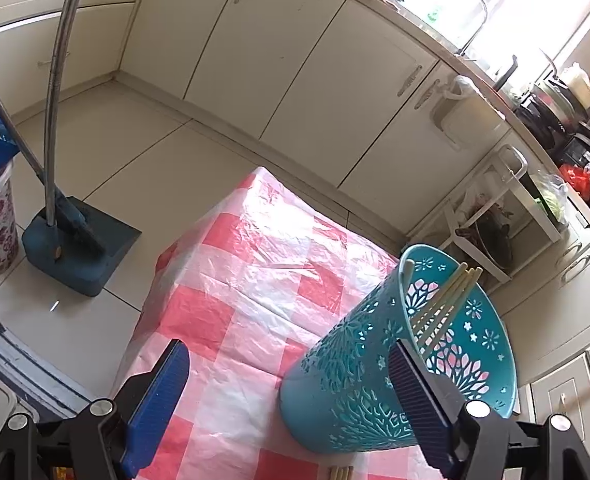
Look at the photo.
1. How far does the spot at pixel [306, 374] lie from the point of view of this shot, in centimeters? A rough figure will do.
22 cm
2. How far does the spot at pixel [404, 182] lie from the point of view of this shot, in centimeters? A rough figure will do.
118 cm
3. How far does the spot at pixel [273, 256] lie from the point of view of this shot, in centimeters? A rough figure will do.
34 cm
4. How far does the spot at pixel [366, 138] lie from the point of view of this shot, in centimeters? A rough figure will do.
111 cm
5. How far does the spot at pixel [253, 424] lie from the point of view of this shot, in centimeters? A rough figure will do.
22 cm
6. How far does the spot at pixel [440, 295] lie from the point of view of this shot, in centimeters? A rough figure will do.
21 cm
